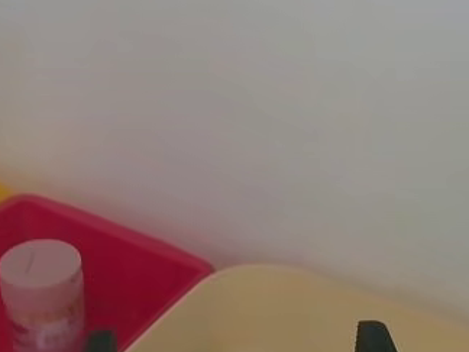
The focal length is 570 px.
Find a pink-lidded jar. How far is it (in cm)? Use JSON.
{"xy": [41, 278], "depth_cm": 32.9}
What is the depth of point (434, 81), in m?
0.29
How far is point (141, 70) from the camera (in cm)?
40.7
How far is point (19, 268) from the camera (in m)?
0.34
